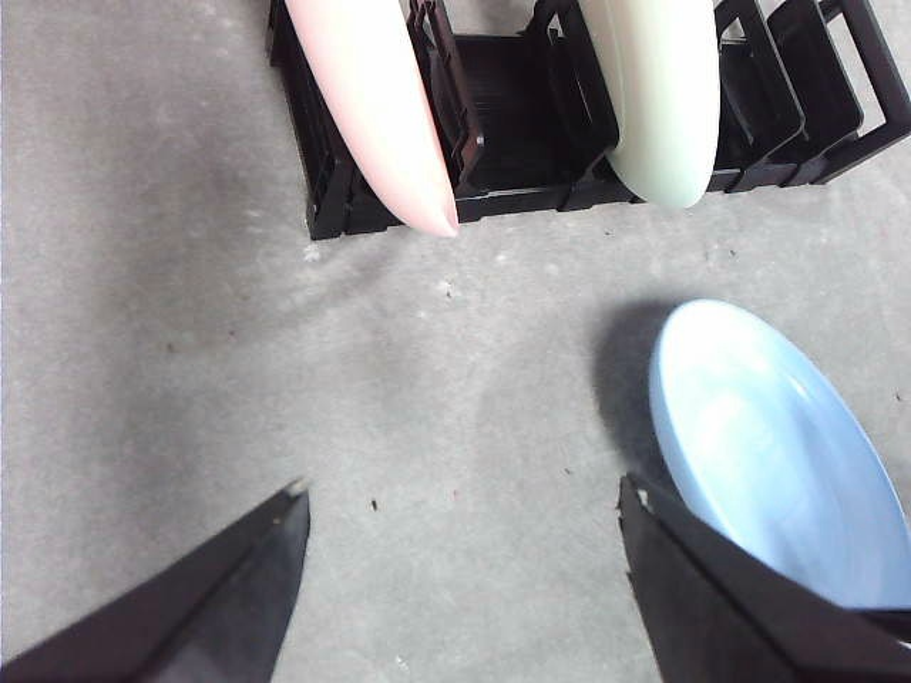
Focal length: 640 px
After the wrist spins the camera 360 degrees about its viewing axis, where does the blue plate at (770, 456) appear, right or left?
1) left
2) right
2
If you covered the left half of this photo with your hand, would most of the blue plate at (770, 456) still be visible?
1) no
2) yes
2
